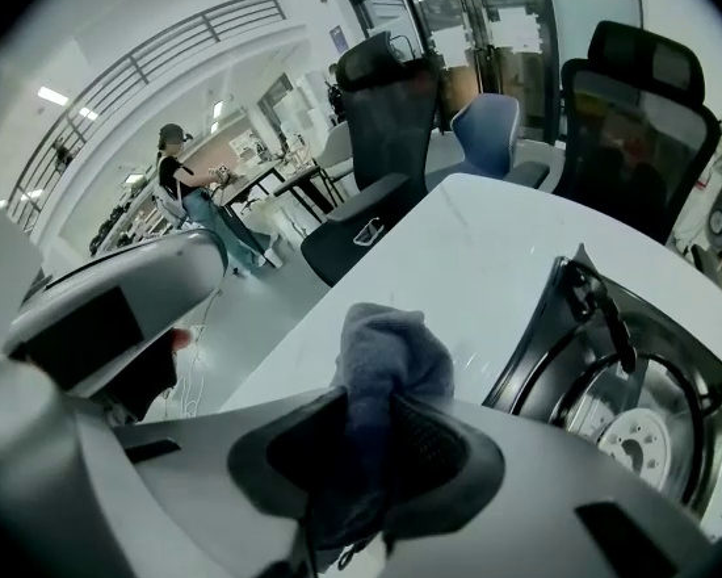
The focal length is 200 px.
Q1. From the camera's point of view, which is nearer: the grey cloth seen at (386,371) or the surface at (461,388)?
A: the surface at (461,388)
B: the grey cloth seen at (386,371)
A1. B

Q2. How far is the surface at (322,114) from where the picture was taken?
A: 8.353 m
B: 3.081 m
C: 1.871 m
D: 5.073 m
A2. B

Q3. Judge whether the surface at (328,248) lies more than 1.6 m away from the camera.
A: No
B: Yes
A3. A

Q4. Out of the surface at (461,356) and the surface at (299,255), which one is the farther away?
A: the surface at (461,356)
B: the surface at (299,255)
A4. B

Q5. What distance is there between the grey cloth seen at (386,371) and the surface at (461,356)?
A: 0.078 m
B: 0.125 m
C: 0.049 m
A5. B

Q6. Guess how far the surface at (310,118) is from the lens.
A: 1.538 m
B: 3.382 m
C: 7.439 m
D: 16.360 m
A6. B

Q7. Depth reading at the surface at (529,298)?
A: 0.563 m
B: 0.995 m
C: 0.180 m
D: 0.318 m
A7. C

